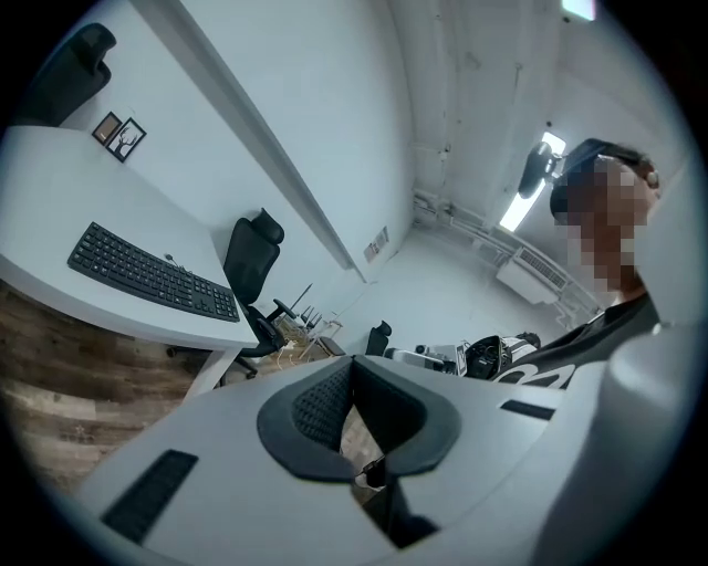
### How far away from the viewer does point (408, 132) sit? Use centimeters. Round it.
153 cm

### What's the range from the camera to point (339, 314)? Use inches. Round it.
108 in

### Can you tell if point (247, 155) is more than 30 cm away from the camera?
yes

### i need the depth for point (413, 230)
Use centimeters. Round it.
306 cm

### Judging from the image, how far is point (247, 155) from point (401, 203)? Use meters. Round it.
2.03 m

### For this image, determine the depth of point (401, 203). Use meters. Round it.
2.27 m

